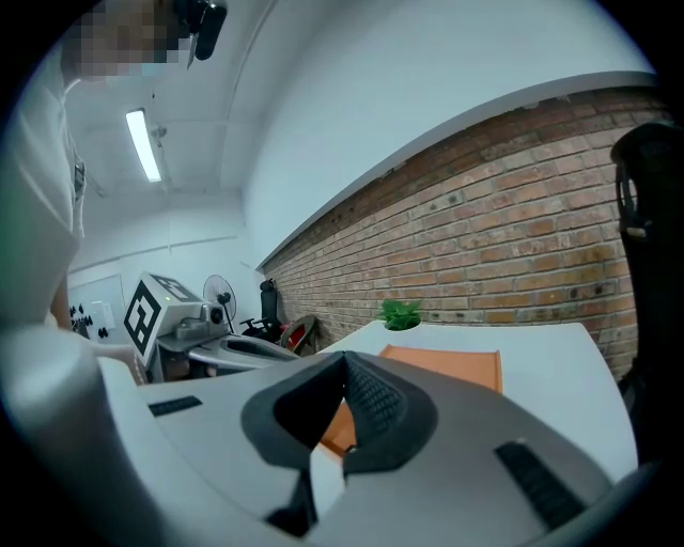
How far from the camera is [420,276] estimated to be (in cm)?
71.4

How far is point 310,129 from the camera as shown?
2.940ft

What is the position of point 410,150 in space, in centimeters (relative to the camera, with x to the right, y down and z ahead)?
(27.3, -49.8, 53.2)

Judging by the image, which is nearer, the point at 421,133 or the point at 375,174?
the point at 421,133

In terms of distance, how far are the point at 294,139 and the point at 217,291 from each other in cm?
252.4

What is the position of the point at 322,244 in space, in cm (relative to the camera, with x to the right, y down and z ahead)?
(-16.9, -23.4, 127.8)

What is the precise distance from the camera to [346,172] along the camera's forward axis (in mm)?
754

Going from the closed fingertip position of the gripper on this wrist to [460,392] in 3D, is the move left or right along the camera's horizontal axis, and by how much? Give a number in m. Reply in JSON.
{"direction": "right", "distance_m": 0.055}

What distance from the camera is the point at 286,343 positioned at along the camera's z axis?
1.651m

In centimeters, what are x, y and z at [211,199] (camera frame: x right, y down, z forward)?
(-262.1, -146.8, 251.2)

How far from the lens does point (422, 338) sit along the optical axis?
509 millimetres

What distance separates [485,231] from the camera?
0.473 metres

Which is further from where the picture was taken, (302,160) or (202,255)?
(202,255)

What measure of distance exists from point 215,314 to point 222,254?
3265 mm

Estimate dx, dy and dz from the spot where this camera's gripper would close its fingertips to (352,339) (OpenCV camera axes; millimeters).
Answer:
(45, 230, 554)

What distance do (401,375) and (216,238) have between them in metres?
3.539

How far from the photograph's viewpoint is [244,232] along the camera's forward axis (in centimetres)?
287.4

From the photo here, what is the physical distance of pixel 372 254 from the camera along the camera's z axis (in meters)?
0.912

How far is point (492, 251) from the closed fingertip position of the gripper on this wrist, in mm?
677

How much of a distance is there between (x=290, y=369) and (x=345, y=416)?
0.807 feet

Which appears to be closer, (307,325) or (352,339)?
(352,339)

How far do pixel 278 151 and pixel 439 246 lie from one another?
1.665 meters

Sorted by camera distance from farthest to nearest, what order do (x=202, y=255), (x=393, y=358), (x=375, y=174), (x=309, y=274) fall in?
(x=202, y=255), (x=309, y=274), (x=375, y=174), (x=393, y=358)

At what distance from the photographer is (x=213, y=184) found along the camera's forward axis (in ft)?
7.962

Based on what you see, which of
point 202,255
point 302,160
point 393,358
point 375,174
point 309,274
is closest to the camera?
point 393,358

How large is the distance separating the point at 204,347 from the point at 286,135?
67.32 inches

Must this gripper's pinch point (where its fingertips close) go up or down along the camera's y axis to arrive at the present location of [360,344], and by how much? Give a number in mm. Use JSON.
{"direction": "down", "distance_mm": 225}
